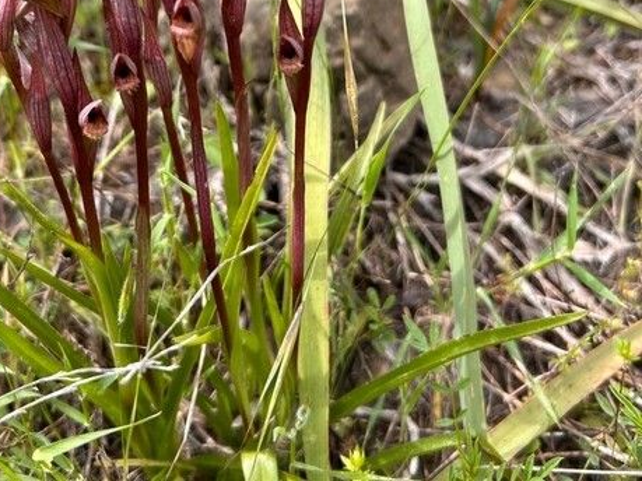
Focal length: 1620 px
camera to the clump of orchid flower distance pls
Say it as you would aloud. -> Twenty-one inches
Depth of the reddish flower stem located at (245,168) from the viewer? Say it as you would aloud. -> Twenty-three inches
